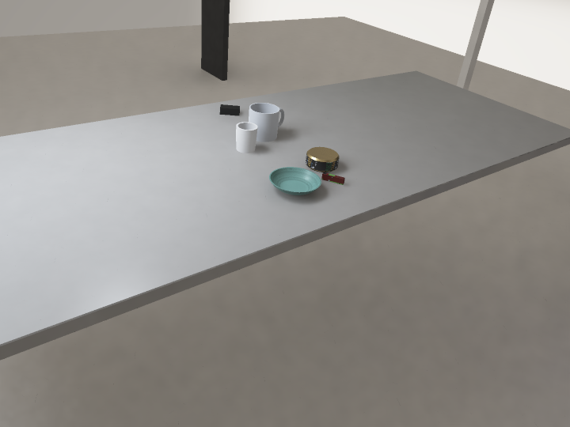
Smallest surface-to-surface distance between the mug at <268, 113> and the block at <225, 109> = 114 mm
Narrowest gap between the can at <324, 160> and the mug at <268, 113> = 139 mm
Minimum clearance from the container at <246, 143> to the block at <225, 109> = 209 mm
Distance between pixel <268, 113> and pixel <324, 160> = 221 mm
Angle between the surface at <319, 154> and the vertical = 89 degrees
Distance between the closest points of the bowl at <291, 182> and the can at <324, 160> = 49 mm
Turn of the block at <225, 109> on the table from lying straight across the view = 2 degrees
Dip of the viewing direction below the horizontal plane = 32 degrees
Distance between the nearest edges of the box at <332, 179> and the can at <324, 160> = 28 mm
